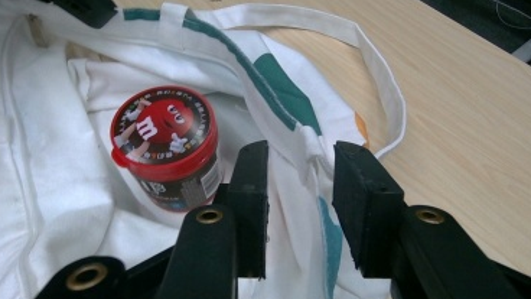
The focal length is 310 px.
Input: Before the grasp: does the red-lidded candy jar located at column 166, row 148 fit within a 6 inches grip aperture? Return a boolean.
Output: True
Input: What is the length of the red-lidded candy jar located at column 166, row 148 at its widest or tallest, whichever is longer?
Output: Roughly 3.5 inches at its longest.
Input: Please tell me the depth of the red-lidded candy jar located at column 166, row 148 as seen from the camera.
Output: The camera is 7.3 inches from the red-lidded candy jar located at column 166, row 148.
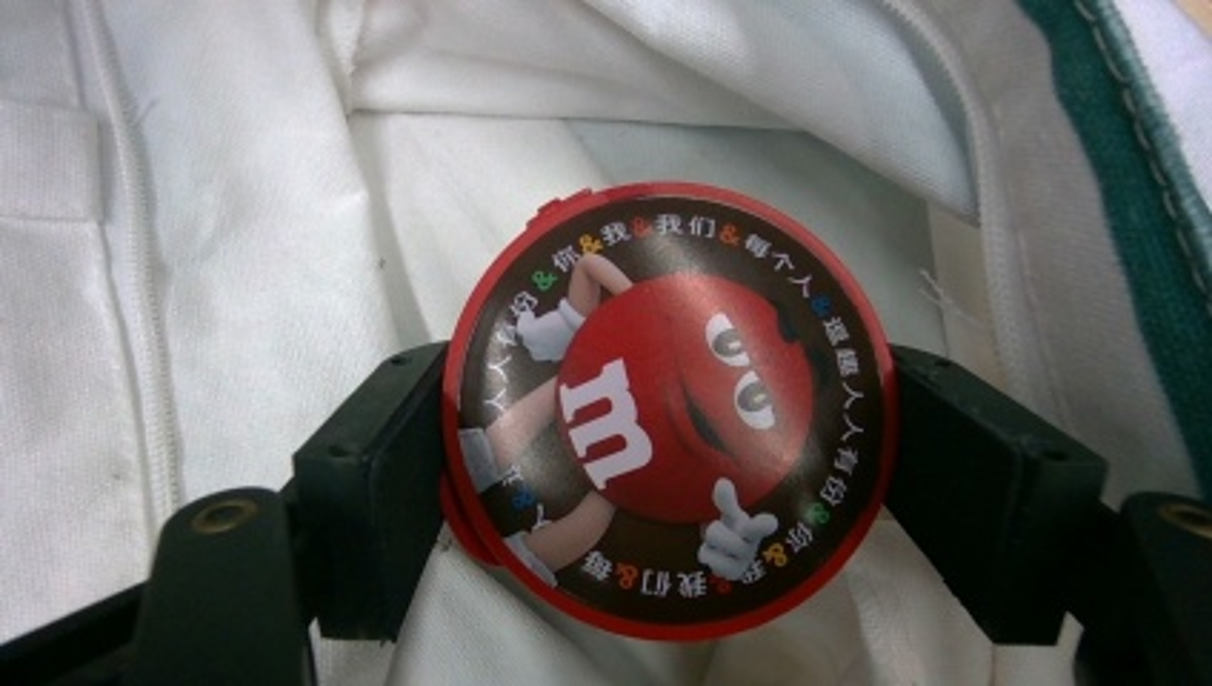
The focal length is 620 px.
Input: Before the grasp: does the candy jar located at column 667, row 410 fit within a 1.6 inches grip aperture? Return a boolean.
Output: False
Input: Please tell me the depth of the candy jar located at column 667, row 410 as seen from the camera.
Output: The camera is 3.3 inches from the candy jar located at column 667, row 410.
